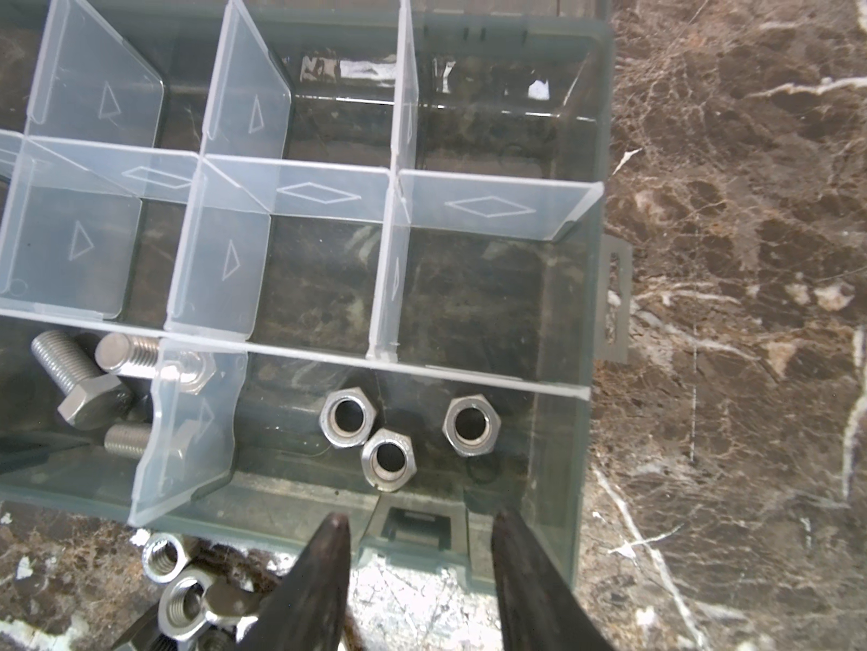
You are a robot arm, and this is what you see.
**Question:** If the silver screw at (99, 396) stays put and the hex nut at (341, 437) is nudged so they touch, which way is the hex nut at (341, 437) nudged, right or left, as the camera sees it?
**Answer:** Left.

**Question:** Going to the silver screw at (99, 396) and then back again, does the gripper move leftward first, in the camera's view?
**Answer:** Yes.

